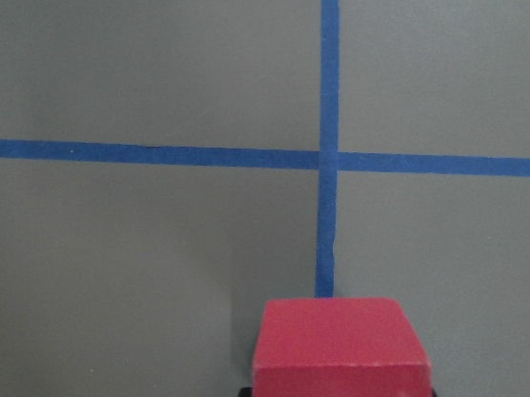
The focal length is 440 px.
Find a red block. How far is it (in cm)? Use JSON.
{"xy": [322, 347], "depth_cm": 14.6}
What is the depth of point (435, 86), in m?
0.240
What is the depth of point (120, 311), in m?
0.237
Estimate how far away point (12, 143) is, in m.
0.236
